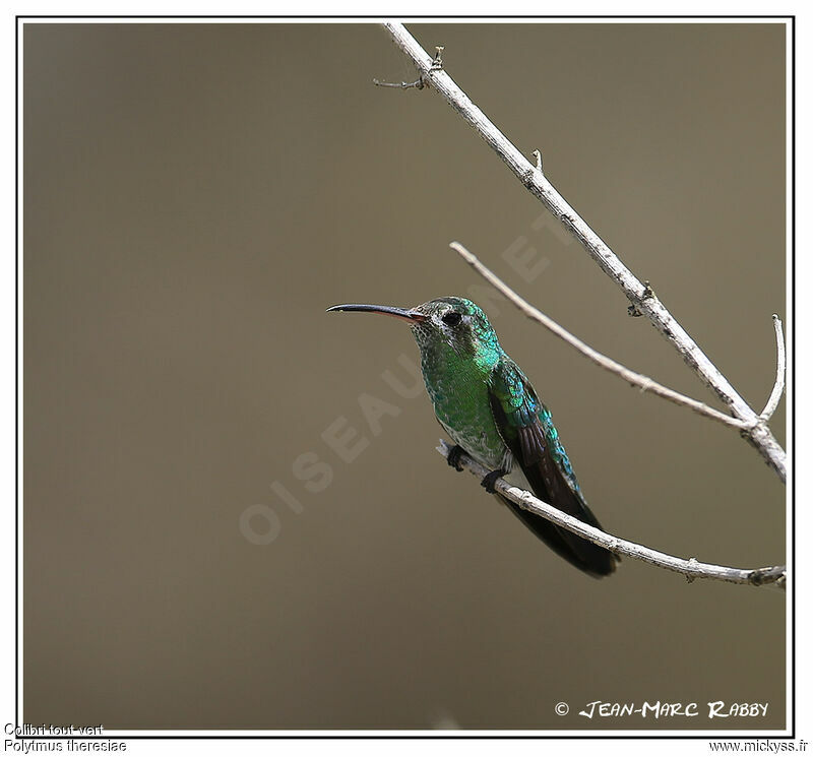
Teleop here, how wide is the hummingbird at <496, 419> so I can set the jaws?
Approx. 2.4 cm
